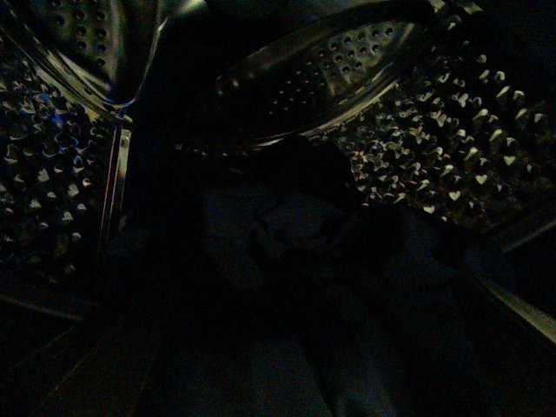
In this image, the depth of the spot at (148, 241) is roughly 31 cm.
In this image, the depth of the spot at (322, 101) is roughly 51 cm.
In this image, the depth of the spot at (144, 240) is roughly 31 cm.
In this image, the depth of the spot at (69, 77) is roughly 39 cm.
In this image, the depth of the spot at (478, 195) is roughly 36 cm.
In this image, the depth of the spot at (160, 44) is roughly 39 cm.
